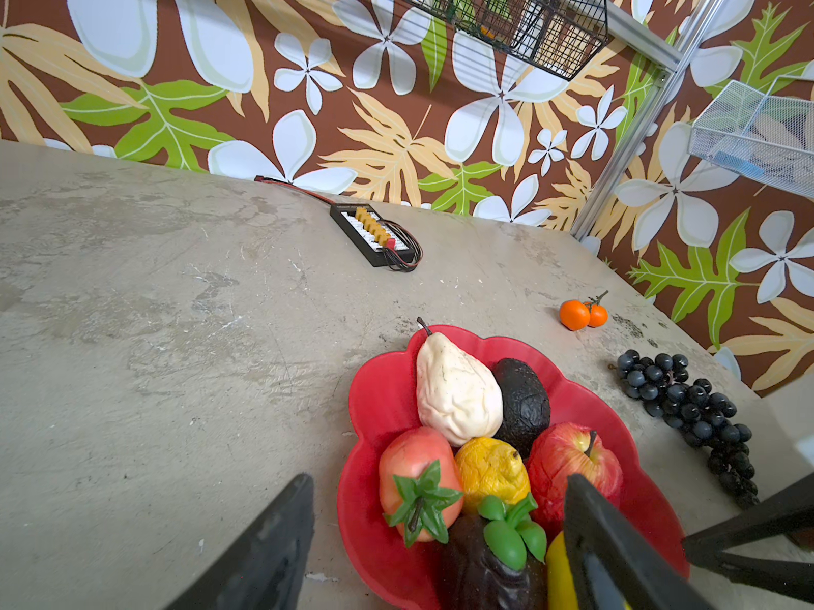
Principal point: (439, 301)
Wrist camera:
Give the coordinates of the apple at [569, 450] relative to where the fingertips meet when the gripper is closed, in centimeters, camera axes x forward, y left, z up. (14.7, -9.2, -4.7)
